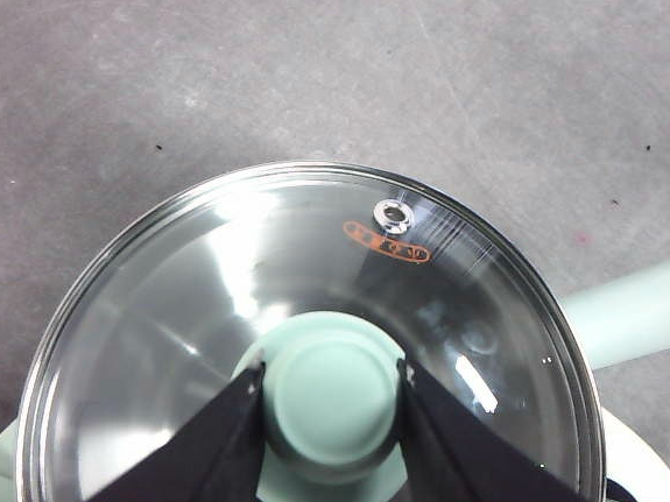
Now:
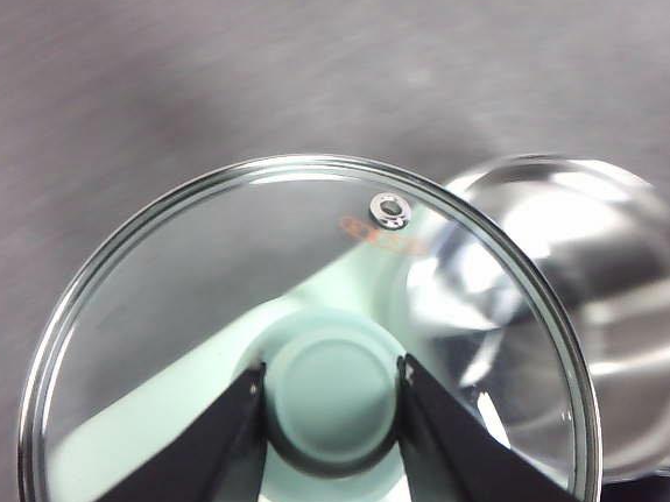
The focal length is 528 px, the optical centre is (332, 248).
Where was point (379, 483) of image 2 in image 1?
moved
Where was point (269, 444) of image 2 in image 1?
moved
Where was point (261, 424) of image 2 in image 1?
on the gripper
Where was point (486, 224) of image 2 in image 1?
moved
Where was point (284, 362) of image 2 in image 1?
moved
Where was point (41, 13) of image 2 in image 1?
out of view
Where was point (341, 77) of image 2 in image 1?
[86, 120]
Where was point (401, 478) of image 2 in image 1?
moved
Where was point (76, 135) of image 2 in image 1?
out of view
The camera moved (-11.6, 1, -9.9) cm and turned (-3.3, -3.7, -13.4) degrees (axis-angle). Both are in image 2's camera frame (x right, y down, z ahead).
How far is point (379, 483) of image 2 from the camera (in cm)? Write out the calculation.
In image 1: it moved, so can't triangulate
Depth ~ 11.5 cm
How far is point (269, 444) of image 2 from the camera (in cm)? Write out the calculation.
In image 1: it moved, so can't triangulate
Depth ~ 11.1 cm
